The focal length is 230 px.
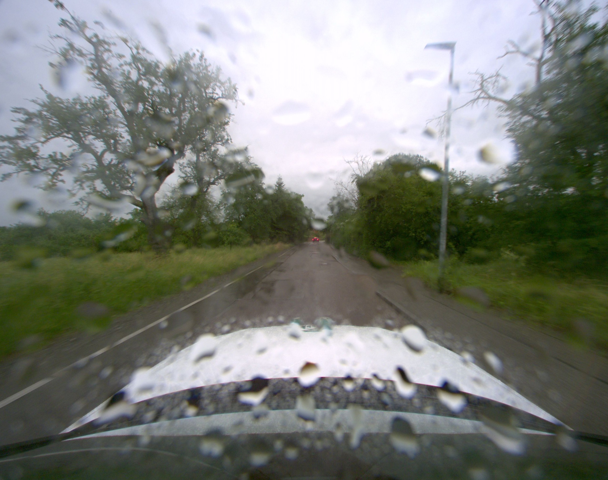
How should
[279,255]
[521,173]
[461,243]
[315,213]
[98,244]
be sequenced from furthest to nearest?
[315,213]
[98,244]
[279,255]
[461,243]
[521,173]

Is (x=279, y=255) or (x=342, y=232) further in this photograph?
(x=342, y=232)

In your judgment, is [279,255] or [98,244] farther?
[98,244]

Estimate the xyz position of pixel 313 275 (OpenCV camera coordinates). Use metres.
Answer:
(0.21, 1.51, 9.43)

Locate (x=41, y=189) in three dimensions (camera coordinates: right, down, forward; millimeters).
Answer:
(-14968, -2753, 12772)

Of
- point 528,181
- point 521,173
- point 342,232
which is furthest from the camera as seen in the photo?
point 342,232

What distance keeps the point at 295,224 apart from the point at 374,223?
26.8m

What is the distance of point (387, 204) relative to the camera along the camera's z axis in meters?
12.6

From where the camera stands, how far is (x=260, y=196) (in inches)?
1250

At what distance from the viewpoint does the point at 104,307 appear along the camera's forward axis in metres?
4.72

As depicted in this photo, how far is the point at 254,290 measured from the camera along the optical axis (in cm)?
689

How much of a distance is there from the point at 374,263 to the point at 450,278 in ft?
24.2

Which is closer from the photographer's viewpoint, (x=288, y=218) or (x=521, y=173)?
(x=521, y=173)

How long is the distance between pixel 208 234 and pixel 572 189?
154 ft

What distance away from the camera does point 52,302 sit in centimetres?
419

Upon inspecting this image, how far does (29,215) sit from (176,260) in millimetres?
34732

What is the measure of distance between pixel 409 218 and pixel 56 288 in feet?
45.9

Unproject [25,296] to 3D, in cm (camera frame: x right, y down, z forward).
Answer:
(-495, 100, 399)

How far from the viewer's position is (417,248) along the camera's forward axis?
13.4 m

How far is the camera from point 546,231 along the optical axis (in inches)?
214

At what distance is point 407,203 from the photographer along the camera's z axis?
12101 mm

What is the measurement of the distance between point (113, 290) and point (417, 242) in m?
14.9

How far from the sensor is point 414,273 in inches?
315
